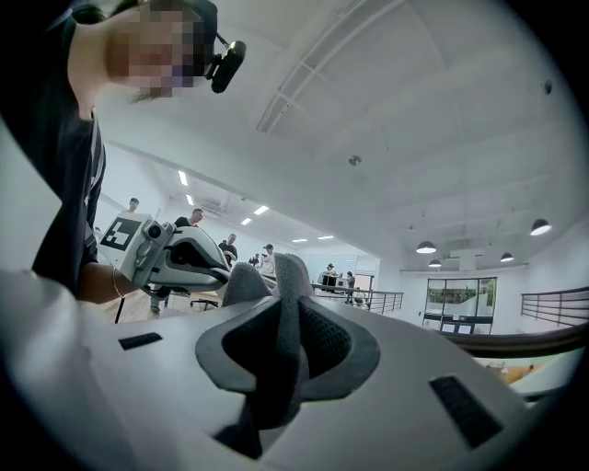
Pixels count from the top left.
1. What's the distance from my viewpoint to the cloth seen at (291, 313), in centimeters?
10 cm
2. Estimate the distance between the camera and the surface at (371, 137). Use centimeters.
207 cm
3. Using depth, how far is the surface at (254, 122) from the surface at (298, 114), in centimeters?
80 cm
4. Please report the distance between the lens and the surface at (176, 161). Use centimeters.
159 cm
5. Find out if the surface at (285, 122) is farther than 100 cm from the camera
Yes or no?
yes
